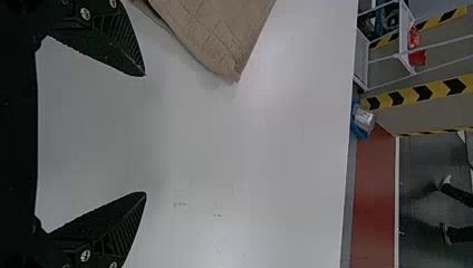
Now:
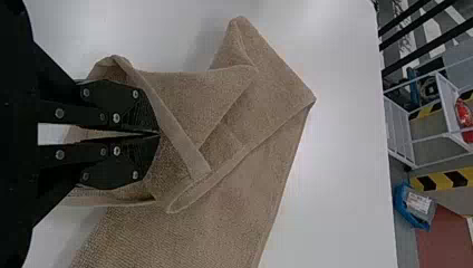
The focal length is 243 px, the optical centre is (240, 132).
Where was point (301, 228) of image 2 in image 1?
[296, 11]
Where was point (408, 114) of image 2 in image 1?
[369, 43]
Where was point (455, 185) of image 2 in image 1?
[394, 104]
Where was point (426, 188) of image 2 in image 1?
[372, 107]
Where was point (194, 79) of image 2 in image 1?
out of view
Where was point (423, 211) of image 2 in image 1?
[365, 123]
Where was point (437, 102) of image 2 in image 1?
[396, 32]
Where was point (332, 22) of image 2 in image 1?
out of view
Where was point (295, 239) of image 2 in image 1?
[292, 15]
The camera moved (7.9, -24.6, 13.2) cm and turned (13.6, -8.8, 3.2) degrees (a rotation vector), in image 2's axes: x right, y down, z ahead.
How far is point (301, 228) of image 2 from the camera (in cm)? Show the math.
Same point in image 1: (296, 11)
Lens distortion: small
Without the rotation = (296, 11) rotated by (-13.6, 8.8, -3.2) degrees = (325, 69)
Shift in y = 69 - 228 = -159 px
Pixels from centre = 69 - 132 = -63 px
Depth = (focal length * move down - pixels from centre * move ahead) / shift = (243 * (-24.6) - (-63) * 13.2) / (-159) = (-5977.8 - (-831.6)) / (-159) = -5146.2 / (-159) = 32.4 cm
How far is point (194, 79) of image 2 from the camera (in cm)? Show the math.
Same point in image 1: out of view, so can't triangulate
Depth ~ 27.6 cm
